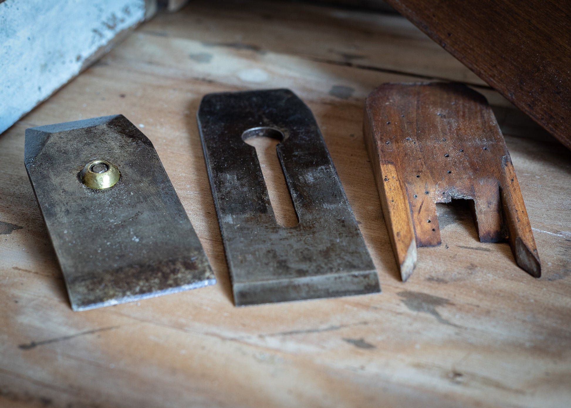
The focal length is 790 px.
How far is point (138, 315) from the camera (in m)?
0.291
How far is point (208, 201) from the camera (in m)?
0.342
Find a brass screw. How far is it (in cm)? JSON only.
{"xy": [99, 175], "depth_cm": 32.0}
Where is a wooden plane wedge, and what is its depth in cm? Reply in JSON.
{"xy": [444, 168], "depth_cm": 33.6}
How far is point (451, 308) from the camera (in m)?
0.299
